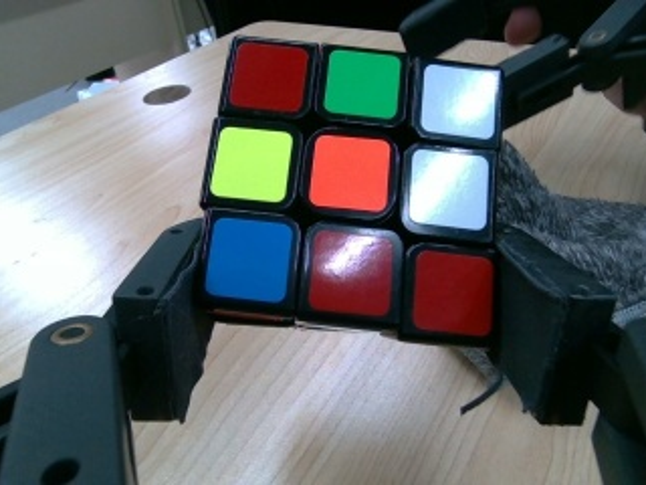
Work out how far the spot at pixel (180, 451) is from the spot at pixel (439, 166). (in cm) Approximately 14.1 cm.
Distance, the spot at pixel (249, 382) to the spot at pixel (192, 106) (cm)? About 31.1 cm, straight-line.
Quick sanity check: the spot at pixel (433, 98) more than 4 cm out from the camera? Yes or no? yes
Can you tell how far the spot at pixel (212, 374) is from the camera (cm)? That's 18.7 cm.
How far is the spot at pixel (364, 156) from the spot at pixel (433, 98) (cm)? 1.9 cm
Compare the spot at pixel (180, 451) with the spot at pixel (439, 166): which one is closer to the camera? The spot at pixel (439, 166), I think.
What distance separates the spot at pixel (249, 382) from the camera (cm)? About 18.3 cm.
